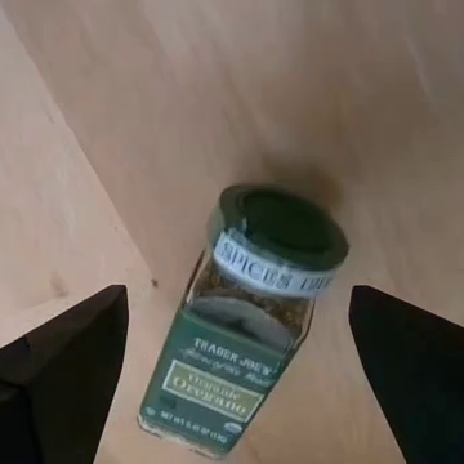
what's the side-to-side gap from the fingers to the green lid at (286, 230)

15 millimetres to the right

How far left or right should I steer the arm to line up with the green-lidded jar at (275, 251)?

10 millimetres to the right

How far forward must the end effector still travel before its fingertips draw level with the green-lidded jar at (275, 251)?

11 millimetres

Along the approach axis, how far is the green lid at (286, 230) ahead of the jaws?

22 millimetres

